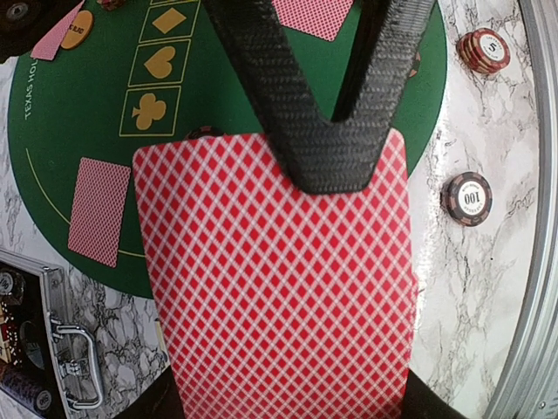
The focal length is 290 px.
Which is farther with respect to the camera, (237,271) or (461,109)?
(461,109)

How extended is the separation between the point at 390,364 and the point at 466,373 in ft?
0.739

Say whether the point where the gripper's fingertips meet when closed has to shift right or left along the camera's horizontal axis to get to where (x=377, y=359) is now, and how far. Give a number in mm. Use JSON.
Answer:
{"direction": "right", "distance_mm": 22}

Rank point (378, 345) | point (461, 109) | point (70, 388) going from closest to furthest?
point (378, 345)
point (461, 109)
point (70, 388)

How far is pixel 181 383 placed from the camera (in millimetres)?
69

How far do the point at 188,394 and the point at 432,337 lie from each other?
0.684 ft

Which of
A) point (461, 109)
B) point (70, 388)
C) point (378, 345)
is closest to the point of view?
point (378, 345)

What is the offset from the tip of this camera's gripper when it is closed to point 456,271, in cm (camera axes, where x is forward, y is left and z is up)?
(11.0, -13.5, 0.9)

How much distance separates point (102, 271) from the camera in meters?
0.228

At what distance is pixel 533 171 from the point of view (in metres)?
0.193

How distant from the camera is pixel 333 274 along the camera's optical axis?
63 mm

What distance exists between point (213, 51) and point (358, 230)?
216 mm

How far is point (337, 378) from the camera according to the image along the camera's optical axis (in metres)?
0.064

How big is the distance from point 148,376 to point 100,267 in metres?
0.112

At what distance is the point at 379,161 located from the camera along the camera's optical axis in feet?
0.198

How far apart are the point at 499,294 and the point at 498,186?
0.092m

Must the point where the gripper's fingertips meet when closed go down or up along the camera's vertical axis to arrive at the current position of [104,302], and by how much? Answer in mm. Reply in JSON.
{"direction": "down", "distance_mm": 28}

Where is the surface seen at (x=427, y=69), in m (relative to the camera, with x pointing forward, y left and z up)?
(0.197, -0.115, 0.117)

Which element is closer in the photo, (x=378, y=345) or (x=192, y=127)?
(x=378, y=345)

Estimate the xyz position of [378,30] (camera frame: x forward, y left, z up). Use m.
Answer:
(0.049, -0.019, 0.037)

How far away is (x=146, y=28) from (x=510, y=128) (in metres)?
0.339

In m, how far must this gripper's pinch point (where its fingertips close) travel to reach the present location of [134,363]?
0.218

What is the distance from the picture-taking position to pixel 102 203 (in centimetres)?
22.5

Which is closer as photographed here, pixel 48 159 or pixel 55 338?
pixel 55 338

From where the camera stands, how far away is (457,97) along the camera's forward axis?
0.647ft

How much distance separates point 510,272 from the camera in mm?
199

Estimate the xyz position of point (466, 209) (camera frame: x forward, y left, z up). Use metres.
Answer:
(0.191, -0.136, 0.004)
